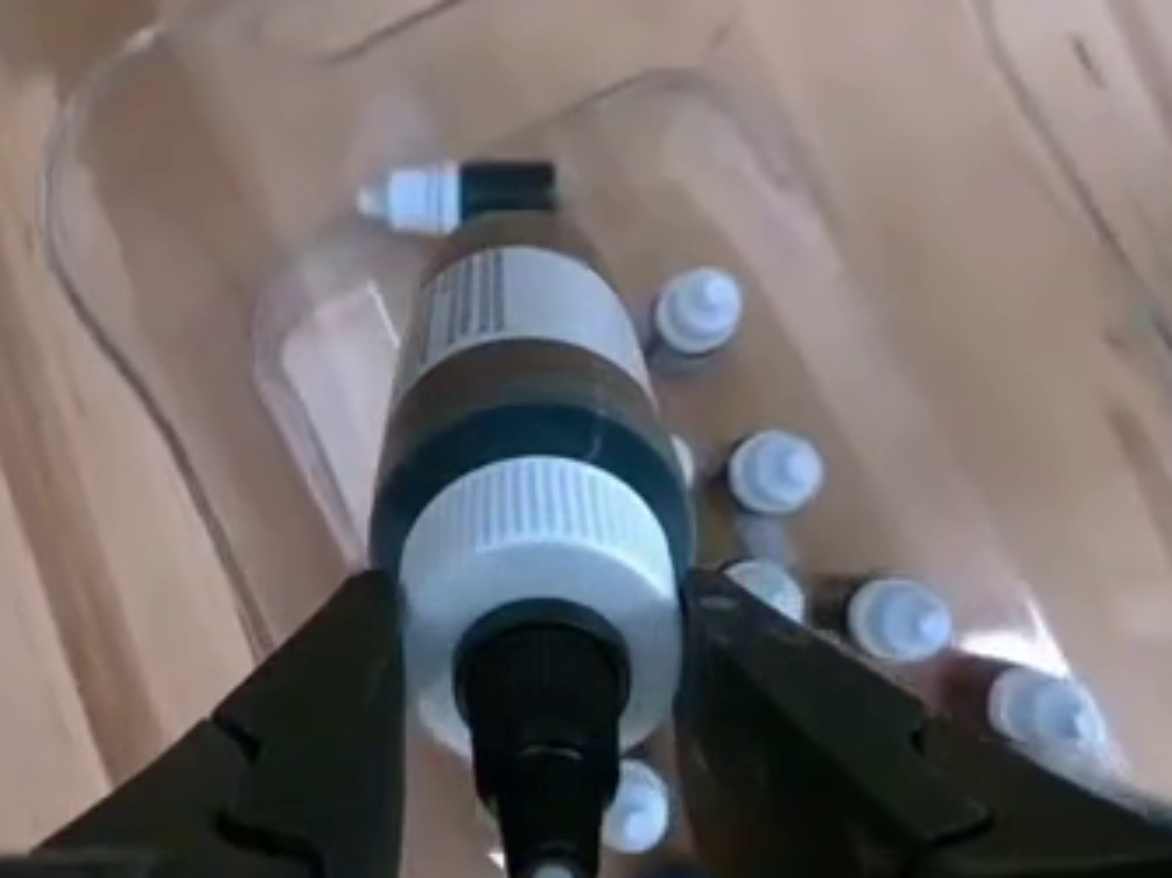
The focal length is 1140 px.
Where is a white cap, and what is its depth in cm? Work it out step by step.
Location: (897, 613)
Endpoints: (848, 620), (949, 620)
Apparent span = 949 - 848 = 101 px
True span: about 2.1 cm
Depth = focal length * true span / apparent span = 1140 * 2.1 / 101 = 23.7 cm
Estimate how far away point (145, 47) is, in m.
0.301
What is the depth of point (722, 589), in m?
0.100
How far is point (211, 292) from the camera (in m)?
0.293
